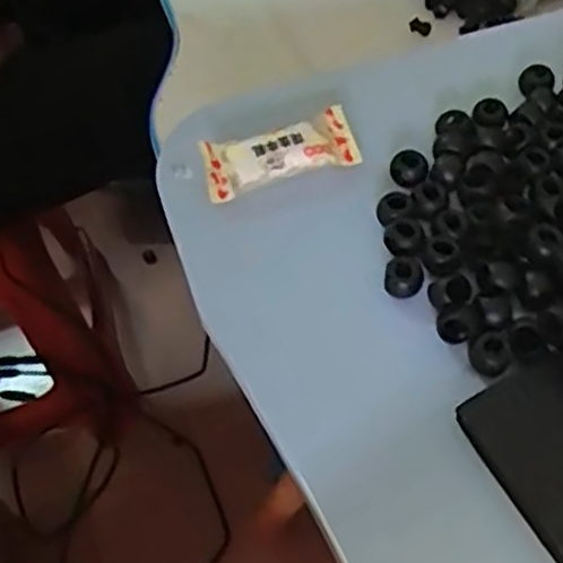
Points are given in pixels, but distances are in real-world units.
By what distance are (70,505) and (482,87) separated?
838mm

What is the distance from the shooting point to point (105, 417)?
3.335ft

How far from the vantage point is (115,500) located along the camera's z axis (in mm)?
1071

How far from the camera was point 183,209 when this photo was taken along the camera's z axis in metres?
0.39

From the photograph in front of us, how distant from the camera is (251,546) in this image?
3.149 ft

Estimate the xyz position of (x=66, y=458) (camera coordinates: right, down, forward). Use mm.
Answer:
(-265, 218, 1030)

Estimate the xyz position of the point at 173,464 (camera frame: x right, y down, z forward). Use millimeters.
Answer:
(-138, 234, 1067)

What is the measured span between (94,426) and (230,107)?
684mm

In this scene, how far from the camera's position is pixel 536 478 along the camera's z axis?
0.981ft

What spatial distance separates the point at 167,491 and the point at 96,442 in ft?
0.39

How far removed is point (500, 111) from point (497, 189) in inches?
2.25

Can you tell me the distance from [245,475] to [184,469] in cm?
8.0

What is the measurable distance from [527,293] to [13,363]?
2.185ft

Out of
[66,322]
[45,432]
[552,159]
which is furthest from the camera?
[45,432]

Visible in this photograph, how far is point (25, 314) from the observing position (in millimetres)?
871

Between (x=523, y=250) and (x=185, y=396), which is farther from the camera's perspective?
(x=185, y=396)

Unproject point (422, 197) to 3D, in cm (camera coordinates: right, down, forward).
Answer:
(6.5, -3.9, 37.6)

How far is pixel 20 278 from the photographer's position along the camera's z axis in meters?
0.79

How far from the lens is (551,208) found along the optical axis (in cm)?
35.7

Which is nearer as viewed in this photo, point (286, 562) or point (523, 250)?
point (523, 250)

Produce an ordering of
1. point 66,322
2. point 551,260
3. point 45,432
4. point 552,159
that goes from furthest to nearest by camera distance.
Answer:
point 45,432 > point 66,322 > point 552,159 > point 551,260

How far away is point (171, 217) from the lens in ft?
1.29

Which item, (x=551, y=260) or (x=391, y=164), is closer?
(x=551, y=260)
